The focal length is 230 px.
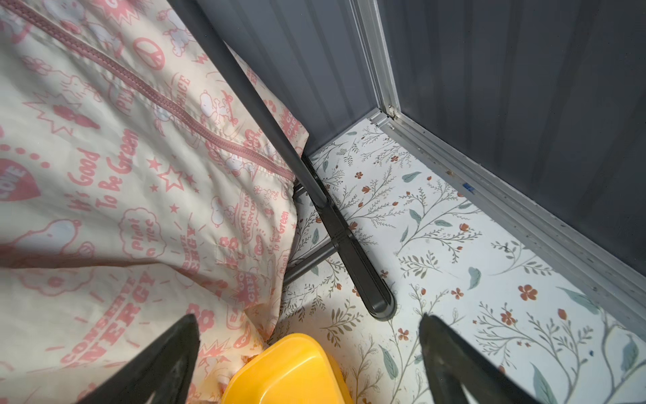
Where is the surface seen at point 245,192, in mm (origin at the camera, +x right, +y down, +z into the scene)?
(-100, -9, 336)

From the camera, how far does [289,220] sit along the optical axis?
406mm

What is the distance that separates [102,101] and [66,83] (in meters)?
0.02

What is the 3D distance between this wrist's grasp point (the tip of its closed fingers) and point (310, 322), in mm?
291

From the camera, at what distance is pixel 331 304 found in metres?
0.35

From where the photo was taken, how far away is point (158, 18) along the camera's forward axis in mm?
258

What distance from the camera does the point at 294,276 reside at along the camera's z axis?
378mm

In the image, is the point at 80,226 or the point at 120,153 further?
the point at 120,153

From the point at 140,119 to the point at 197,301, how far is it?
0.18 m

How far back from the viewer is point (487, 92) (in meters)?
0.30

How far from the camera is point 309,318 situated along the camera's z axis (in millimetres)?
360

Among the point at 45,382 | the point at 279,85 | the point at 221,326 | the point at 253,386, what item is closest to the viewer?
the point at 45,382

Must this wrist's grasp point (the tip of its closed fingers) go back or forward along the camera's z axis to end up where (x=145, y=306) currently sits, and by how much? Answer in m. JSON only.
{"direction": "forward", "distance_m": 0.073}

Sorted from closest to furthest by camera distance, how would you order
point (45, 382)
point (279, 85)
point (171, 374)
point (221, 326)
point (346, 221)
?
point (171, 374) < point (45, 382) < point (221, 326) < point (346, 221) < point (279, 85)

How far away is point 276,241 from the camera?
39.1cm

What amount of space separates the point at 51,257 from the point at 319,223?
0.35m

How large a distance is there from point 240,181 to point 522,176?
0.40 m

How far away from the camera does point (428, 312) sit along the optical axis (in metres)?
0.29

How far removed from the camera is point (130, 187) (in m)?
0.20

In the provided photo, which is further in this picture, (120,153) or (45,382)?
(120,153)

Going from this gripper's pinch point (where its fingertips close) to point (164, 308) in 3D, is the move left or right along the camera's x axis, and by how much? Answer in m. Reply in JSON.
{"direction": "left", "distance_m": 0.118}

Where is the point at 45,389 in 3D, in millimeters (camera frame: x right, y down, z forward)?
(-175, 117, 148)

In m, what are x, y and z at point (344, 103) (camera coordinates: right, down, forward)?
(0.077, -0.215, 0.554)

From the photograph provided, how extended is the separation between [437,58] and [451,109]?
82mm

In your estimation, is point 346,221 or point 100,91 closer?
point 100,91

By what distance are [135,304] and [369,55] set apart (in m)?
0.55

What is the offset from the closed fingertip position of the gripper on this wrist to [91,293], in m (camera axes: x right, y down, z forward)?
(-0.142, 0.006, 0.049)
